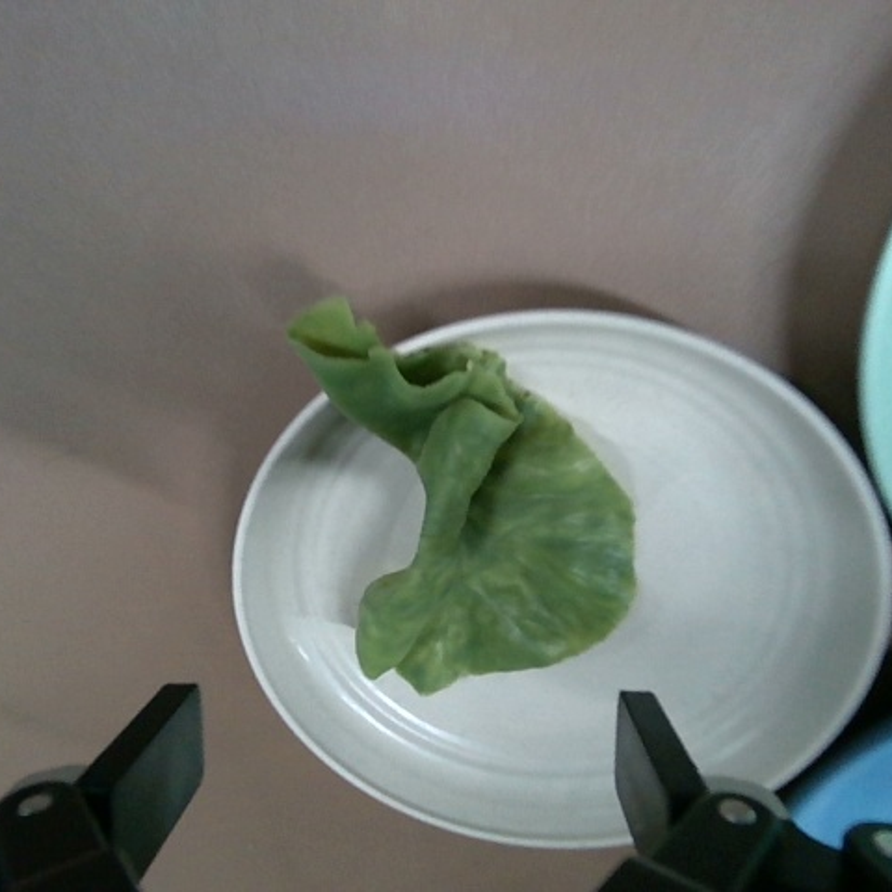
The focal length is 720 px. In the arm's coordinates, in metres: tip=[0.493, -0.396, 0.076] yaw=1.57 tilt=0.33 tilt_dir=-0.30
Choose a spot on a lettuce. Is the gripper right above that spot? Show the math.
Lettuce: at (497, 539)
Where the gripper would land: (444, 566)
Offset right in the picture ≈ 0.017 m
Offset up in the picture ≈ 0.009 m
Picture right, in the arm's axes = (cos(yaw), sin(yaw)) = (cos(1.57), sin(1.57)) = (0.001, 1.000)
Picture up, in the arm's axes = (-sin(yaw), cos(yaw)) = (-1.000, 0.001)
Move = offset right × picture right + offset up × picture up = 0.017 × (0.001, 1.000) + 0.009 × (-1.000, 0.001) = (-0.009, 0.017) m
Goal = tip + move = (0.493, -0.396) + (-0.009, 0.017) = (0.484, -0.379) m
Distance to move = √((-0.009)² + 0.017²) = 0.019 m
Lined up (within 0.02 m)? 0.019 < 0.02, so yes
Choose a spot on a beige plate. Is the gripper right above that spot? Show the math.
Beige plate: at (747, 616)
Where the gripper would land: (444, 566)
Offset right in the picture ≈ 0.097 m
Offset up in the picture ≈ -0.019 m
Picture right, in the arm's axes = (cos(yaw), sin(yaw)) = (cos(1.57), sin(1.57)) = (0.001, 1.000)
Picture up, in the arm's axes = (-sin(yaw), cos(yaw)) = (-1.000, 0.001)
Move = offset right × picture right + offset up × picture up = 0.097 × (0.001, 1.000) + (-0.019) × (-1.000, 0.001) = (0.019, 0.097) m
Goal = tip + move = (0.493, -0.396) + (0.019, 0.097) = (0.512, -0.299) m
Distance to move = √(0.019² + 0.097²) = 0.099 m
Lined up (within 0.02 m)? 0.099 ≥ 0.02, so no
